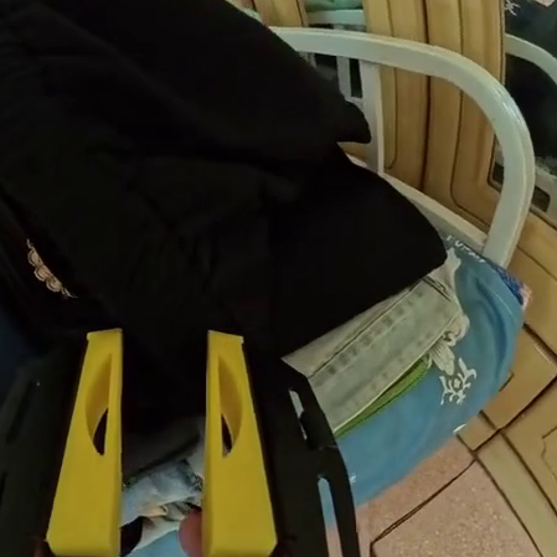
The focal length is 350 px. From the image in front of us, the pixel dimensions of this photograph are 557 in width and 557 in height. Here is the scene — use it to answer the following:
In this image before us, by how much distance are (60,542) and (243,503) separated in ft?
0.124

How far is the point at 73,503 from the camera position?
0.161 feet

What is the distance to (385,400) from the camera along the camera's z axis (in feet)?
0.907

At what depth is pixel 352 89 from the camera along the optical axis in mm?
669

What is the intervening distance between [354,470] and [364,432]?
0.040 m

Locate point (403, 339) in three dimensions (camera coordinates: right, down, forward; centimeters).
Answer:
(10.8, 4.7, 29.1)

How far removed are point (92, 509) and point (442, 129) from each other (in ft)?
1.826

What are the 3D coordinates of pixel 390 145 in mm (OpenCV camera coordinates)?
(187, -212, 551)

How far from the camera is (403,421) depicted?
286 millimetres

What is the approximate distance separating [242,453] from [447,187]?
54.3 centimetres

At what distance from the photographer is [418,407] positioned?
29.1 centimetres

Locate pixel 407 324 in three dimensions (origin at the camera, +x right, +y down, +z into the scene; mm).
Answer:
(113, 35, 298)

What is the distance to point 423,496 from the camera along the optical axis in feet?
2.167

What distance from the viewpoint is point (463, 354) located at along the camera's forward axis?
316mm

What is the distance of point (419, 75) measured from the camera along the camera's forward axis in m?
0.441

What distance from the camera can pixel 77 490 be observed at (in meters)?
0.052
